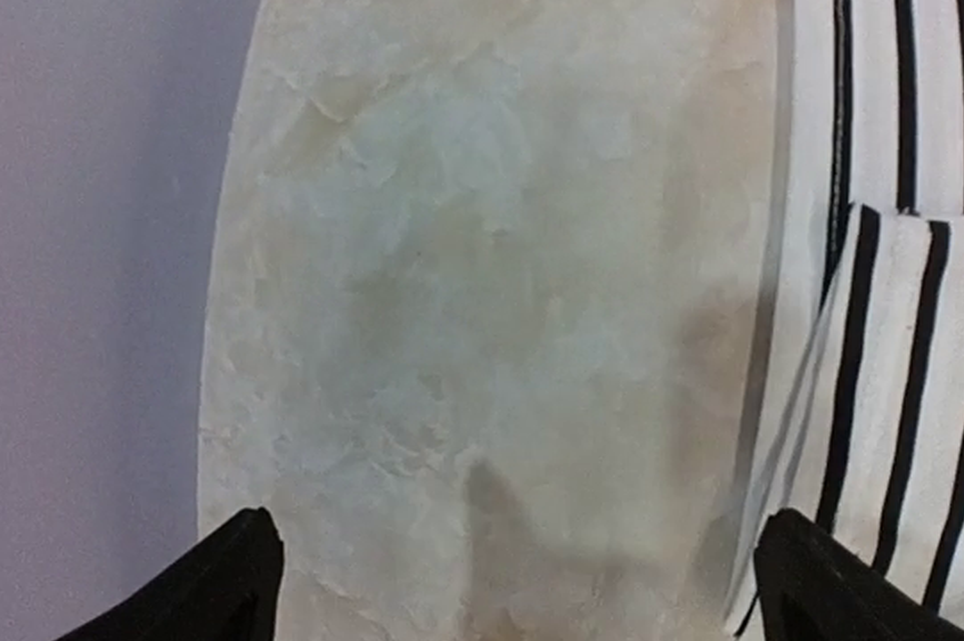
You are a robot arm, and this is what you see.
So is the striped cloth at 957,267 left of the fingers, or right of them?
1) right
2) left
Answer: 1
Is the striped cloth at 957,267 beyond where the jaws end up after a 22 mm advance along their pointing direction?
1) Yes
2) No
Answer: 1
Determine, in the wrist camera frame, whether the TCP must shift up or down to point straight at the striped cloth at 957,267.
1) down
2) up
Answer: 2
